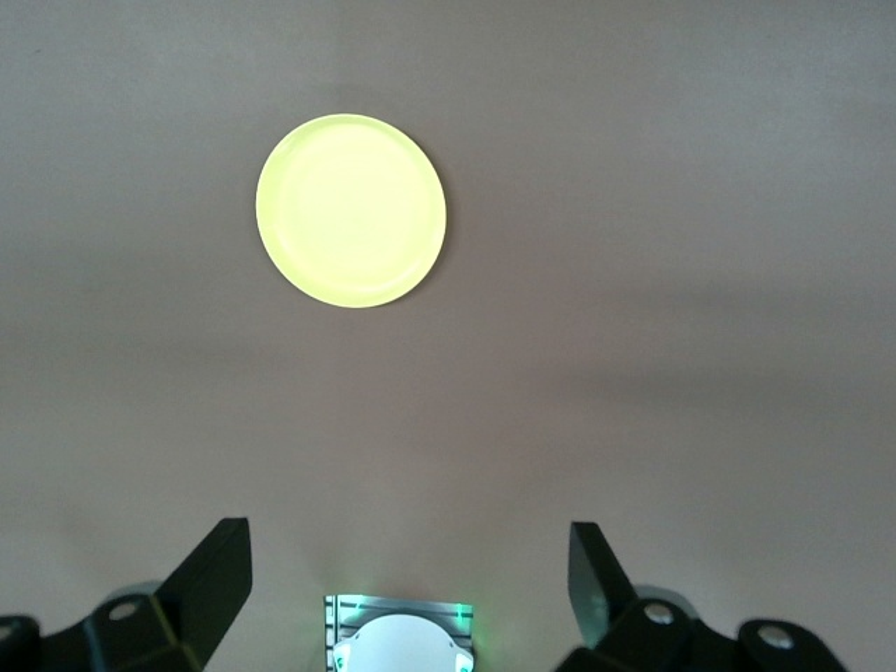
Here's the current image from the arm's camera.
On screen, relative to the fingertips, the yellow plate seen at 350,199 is higher.
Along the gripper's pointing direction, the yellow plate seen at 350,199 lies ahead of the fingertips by 39.5 cm.
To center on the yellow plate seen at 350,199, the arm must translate left.
